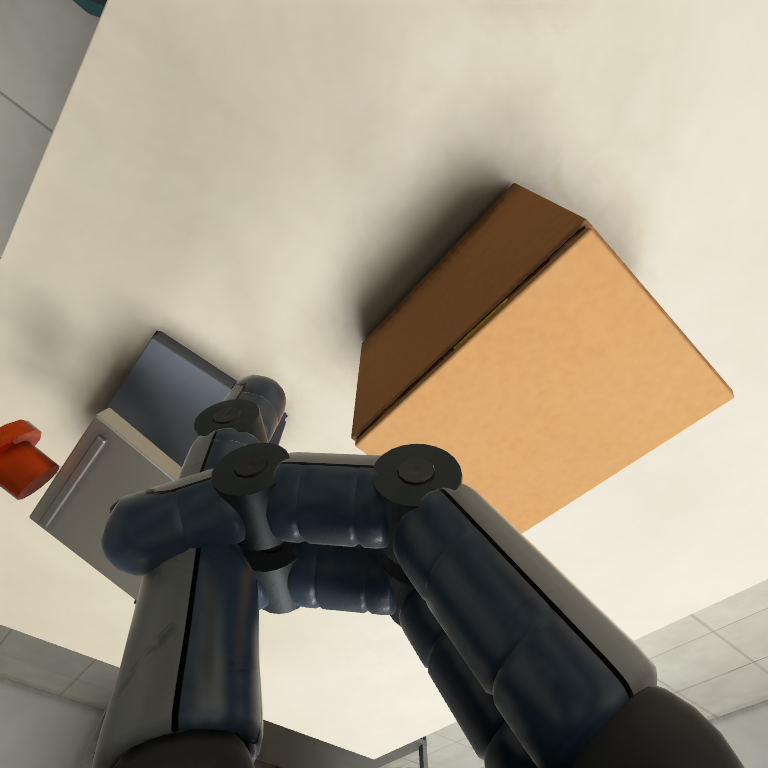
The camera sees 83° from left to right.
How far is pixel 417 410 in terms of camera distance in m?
0.258

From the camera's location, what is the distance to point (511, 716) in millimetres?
47

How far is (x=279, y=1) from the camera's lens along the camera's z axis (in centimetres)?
27.5

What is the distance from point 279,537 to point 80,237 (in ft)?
1.272

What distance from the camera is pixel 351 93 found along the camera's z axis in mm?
300

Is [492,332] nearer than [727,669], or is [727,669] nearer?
[492,332]

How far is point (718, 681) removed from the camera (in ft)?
7.628

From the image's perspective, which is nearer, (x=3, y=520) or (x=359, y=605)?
(x=359, y=605)

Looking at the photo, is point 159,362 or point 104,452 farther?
point 159,362

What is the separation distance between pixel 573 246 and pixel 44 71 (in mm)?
1284

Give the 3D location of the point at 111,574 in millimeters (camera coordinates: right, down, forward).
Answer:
(-229, 160, 366)

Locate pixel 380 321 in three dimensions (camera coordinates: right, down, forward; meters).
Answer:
(-0.003, -0.056, 0.388)

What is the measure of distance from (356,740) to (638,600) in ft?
2.013

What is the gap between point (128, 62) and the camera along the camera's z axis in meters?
0.292

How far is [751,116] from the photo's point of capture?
0.306 meters

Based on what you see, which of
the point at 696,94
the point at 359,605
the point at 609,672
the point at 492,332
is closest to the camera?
the point at 609,672

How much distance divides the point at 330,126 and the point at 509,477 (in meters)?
0.274

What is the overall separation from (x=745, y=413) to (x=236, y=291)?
0.506 metres

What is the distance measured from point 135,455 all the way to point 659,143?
439 mm

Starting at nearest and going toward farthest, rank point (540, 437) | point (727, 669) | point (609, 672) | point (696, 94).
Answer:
point (609, 672) < point (540, 437) < point (696, 94) < point (727, 669)

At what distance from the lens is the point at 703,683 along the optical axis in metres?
2.337

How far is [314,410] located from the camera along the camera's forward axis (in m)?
0.439

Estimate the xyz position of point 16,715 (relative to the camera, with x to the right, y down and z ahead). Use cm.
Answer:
(-194.1, 175.1, 229.9)
